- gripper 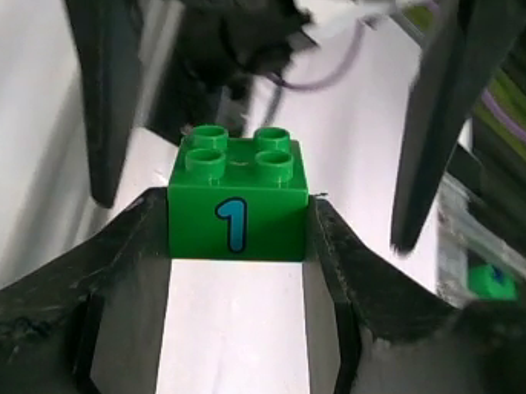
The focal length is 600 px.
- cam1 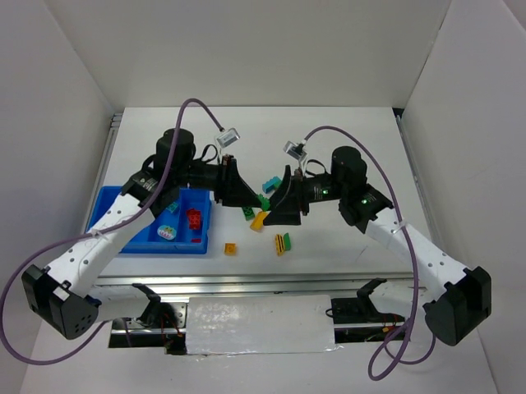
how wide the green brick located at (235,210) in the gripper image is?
0.032 m.
